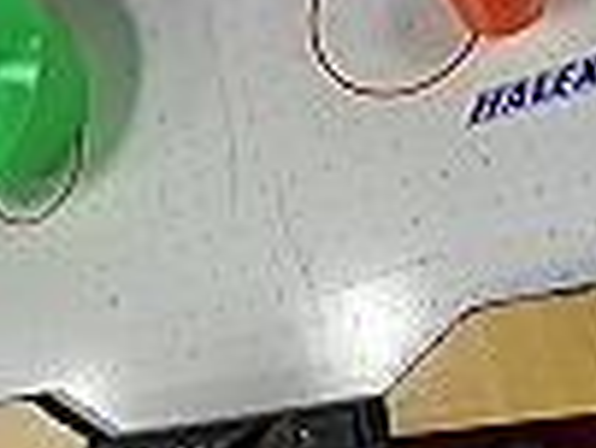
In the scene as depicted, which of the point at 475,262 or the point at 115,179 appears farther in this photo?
the point at 115,179

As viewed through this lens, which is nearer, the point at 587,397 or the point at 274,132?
the point at 587,397

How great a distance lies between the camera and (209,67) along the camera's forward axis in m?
0.424

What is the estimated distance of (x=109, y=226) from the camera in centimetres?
45.9

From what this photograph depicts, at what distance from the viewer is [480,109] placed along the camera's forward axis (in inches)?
12.36

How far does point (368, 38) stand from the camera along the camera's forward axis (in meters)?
0.358

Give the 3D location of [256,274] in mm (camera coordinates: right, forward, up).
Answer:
(-28, 385, -35)

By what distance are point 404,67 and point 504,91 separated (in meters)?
0.069

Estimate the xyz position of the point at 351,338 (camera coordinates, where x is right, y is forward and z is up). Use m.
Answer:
(0.035, 0.345, -0.074)

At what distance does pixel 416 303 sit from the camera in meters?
0.325

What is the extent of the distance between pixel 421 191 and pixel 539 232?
0.076 meters

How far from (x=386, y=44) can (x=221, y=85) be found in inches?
5.29

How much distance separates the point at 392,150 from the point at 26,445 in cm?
37.0

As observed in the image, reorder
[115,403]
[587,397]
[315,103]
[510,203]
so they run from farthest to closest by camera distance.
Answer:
[115,403] > [315,103] > [510,203] > [587,397]

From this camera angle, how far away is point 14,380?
49.6 centimetres

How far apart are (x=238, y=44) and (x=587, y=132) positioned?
10.21 inches

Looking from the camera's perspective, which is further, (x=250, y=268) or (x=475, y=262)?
(x=250, y=268)

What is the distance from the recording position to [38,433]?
45.3 centimetres

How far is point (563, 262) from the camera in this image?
0.922 feet

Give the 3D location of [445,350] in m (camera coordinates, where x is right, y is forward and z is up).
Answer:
(0.085, 0.299, -0.073)

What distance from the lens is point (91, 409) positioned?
1.479 feet

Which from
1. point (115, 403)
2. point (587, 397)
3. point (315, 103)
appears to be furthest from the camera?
point (115, 403)

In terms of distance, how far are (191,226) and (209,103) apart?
0.096m
